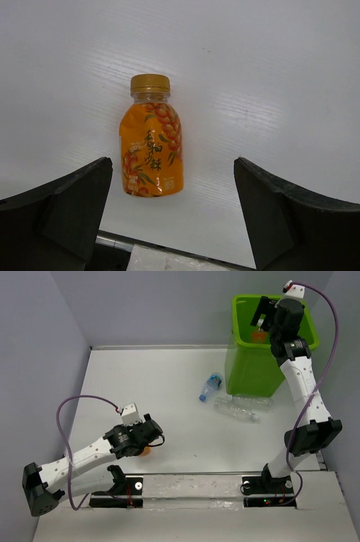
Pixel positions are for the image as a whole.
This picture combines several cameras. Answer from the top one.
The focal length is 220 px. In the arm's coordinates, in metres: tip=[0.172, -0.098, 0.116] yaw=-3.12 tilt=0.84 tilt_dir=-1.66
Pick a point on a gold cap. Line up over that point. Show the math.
Gold cap: at (150, 84)
Spot straight below the gripper: (168, 153)
Gap right in the image ≈ -0.016 m
Gap up in the image ≈ 0.064 m
Image right, in the arm's axes = (cos(yaw), sin(yaw)) = (cos(-3.12), sin(-3.12)) = (-1.000, -0.022)
Image up, in the arm's axes = (-sin(yaw), cos(yaw)) = (0.022, -1.000)
Move = gap right × image right + gap up × image up = -0.016 × (-1.000, -0.022) + 0.064 × (0.022, -1.000) = (0.017, -0.064) m
Target = tip + move = (0.172, -0.098) + (0.017, -0.064) = (0.189, -0.162) m
Distance to move = √(0.017² + (-0.064)²) = 0.066 m
Already lined up (within 0.02 m)? 0.066 ≥ 0.02, so no
